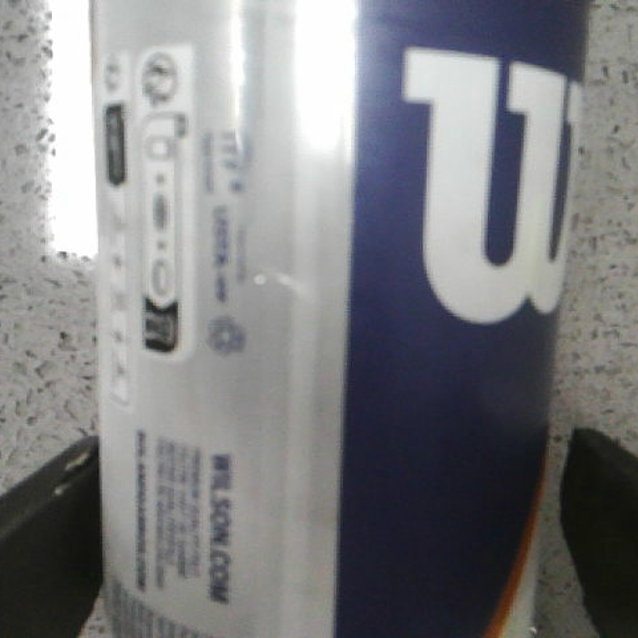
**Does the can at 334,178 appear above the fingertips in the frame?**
yes

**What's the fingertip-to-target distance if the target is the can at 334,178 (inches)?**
2.6in

